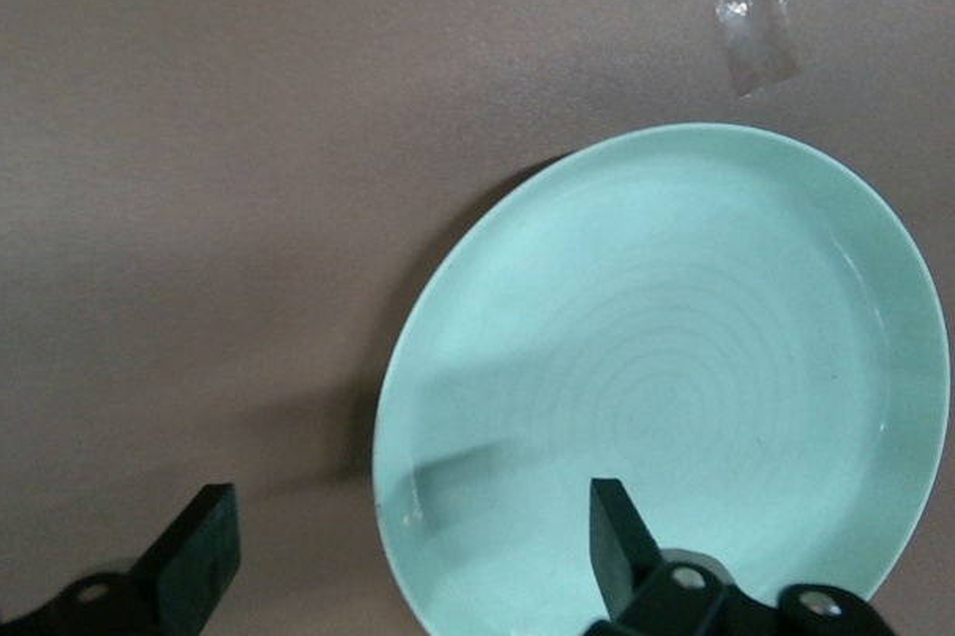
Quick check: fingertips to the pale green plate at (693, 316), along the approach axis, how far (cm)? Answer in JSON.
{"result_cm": 3.0}
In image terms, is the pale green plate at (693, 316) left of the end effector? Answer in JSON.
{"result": false}
